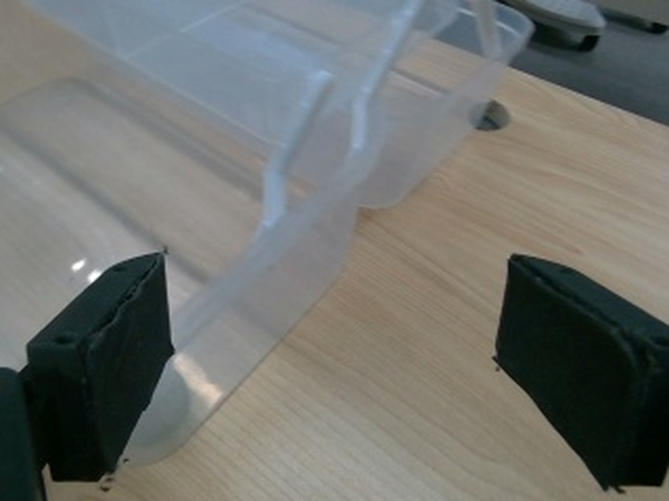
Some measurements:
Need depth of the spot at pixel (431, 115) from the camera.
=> 28.9 cm
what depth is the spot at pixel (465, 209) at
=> 32.0 cm
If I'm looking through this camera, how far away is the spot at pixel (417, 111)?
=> 38.8 cm
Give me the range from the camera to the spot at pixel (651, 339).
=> 6.9 cm
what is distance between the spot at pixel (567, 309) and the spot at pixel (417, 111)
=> 33.3 cm
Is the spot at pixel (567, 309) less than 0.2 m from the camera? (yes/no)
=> Yes
